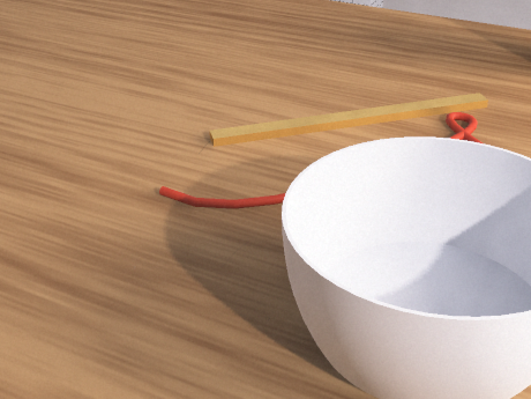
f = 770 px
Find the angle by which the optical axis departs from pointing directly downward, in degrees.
57°
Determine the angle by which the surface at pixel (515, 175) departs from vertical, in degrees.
3°
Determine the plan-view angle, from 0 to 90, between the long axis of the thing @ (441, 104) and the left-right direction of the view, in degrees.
15°
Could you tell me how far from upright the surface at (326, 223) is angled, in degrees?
14°
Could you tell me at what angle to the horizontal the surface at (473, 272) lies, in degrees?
0°
